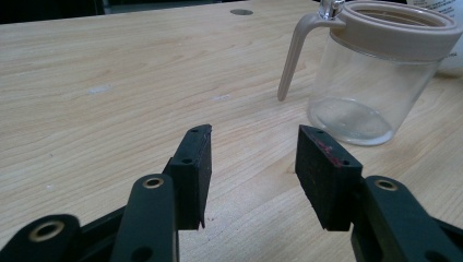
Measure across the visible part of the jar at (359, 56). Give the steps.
Physical size ≈ 10.2 cm
Opposite edges: (301, 17), (418, 96)
Size in pixels = √((418 - 301)² + (96 - 17)²) = 141 px
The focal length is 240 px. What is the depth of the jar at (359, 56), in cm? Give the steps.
Distance = focal length × physical size / size in pixels = 240 × 10.2 / 141 = 17.4 cm
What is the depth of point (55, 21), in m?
0.40
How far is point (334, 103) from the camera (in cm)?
18.8
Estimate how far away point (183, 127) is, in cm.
20.4
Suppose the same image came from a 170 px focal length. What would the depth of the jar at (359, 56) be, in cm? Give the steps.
Distance = focal length × physical size / size in pixels = 170 × 10.2 / 141 = 12.3 cm
